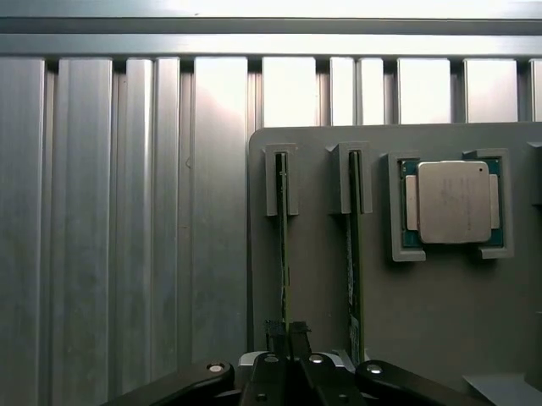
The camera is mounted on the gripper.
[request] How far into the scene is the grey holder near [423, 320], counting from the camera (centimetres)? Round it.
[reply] The distance between the lens and the grey holder near [423, 320] is 18 cm.
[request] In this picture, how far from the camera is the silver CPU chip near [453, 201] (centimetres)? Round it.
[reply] The silver CPU chip near [453, 201] appears at a camera distance of 17 cm.
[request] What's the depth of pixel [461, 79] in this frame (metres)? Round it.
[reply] From the lens, pixel [461, 79] is about 0.20 m away.
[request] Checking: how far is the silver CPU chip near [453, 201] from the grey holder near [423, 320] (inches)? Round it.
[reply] The distance from the silver CPU chip near [453, 201] to the grey holder near [423, 320] is 3 in.
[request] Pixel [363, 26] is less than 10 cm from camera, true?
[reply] Nope
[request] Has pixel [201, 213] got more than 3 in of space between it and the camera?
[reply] Yep
